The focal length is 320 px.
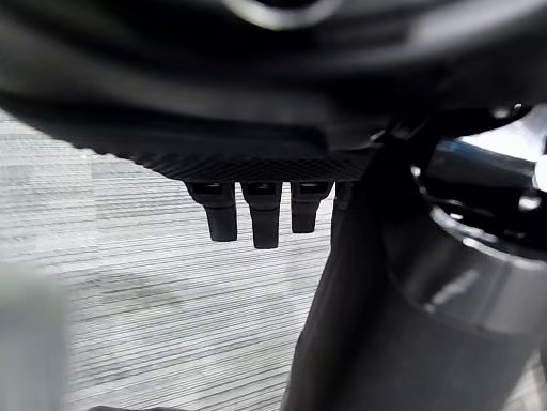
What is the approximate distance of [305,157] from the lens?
7.9 centimetres

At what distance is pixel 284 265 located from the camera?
0.65 m

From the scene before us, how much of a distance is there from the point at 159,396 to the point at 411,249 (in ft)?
1.98

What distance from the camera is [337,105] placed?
56 millimetres

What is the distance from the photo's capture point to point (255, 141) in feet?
0.23

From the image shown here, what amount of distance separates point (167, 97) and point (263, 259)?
59.8cm

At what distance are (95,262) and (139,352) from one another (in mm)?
165

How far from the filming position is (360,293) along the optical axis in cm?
7.1

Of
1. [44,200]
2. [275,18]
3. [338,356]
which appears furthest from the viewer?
[44,200]

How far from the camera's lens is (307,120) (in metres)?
0.06

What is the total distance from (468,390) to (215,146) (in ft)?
0.25

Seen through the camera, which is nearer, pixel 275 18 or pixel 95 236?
pixel 275 18

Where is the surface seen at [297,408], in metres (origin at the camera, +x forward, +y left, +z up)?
(0.093, -0.007, -0.059)

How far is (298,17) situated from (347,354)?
7.0 centimetres

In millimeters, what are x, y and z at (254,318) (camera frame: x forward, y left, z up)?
(613, 35, -215)

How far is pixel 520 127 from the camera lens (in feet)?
0.20

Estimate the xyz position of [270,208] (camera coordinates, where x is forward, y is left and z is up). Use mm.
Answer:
(143, 1, -1)

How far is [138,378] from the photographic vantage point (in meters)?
0.53

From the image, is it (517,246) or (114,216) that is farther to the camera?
(114,216)

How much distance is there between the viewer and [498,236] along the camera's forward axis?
0.06 m

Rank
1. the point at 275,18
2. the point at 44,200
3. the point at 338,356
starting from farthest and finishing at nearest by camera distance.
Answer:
the point at 44,200, the point at 338,356, the point at 275,18

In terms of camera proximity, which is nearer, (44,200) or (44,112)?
(44,112)

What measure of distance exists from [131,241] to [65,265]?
0.331ft
